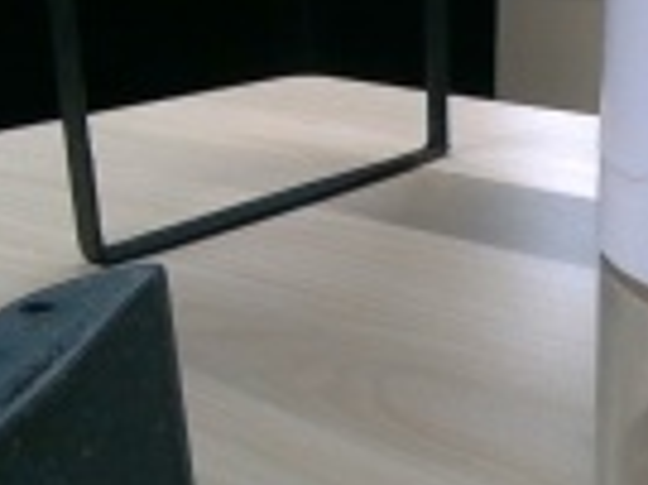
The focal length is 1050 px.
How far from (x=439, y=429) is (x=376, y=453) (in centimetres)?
2.2

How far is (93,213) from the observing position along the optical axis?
49.1cm

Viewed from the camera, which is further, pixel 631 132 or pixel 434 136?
pixel 434 136

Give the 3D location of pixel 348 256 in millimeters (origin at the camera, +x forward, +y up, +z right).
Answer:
(472, -6, 12)

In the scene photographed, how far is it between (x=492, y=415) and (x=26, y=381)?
0.26 meters

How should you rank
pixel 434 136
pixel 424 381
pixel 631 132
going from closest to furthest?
1. pixel 631 132
2. pixel 424 381
3. pixel 434 136

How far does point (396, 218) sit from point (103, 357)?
437 millimetres

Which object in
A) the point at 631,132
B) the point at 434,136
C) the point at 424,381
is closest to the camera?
the point at 631,132

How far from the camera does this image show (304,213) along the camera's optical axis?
1.758 feet

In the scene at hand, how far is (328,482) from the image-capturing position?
11.74 inches

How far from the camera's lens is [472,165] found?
23.87 inches

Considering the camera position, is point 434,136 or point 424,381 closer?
point 424,381

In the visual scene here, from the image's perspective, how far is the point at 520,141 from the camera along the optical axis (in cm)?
65.1

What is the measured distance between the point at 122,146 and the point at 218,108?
0.12 metres

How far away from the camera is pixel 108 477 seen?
0.09 m

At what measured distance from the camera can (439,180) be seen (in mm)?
581

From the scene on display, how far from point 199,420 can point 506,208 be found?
0.24m

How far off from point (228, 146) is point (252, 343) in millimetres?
294

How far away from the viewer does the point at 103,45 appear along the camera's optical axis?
1.48 m

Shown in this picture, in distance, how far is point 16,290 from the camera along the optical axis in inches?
17.91

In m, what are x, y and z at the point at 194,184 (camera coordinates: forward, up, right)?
(0.594, 0.031, -0.065)

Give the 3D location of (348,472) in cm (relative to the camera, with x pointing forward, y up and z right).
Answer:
(30.3, -6.5, 0.8)
